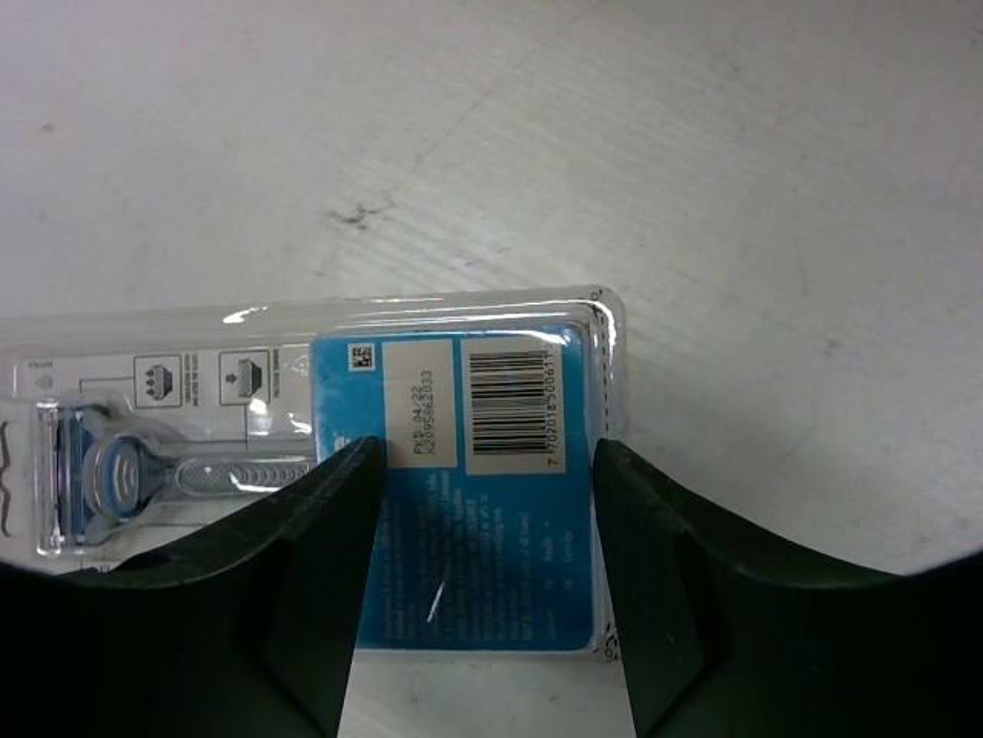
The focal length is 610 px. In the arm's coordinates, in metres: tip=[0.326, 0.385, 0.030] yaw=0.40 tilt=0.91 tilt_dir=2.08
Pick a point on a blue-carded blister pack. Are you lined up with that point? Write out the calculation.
Blue-carded blister pack: at (486, 549)
Going straight down, the gripper lands at: (476, 443)
Gap right in the picture: about 0.004 m
Gap up in the picture: about -0.024 m
Picture right, in the arm's axes = (cos(yaw), sin(yaw)) = (cos(0.40), sin(0.40)) = (0.921, 0.389)
Picture up, in the arm's axes = (-sin(yaw), cos(yaw)) = (-0.389, 0.921)
Move = gap right * picture right + gap up * picture up = 0.004 * (0.921, 0.389) + (-0.024) * (-0.389, 0.921) = (0.013, -0.021) m
Goal = tip + move = (0.326, 0.385) + (0.013, -0.021) = (0.339, 0.364) m
Length of the move = sqrt(0.013^2 + (-0.021)^2) = 0.025 m
Lined up (within 0.02 m)? 0.025 >= 0.02, so no
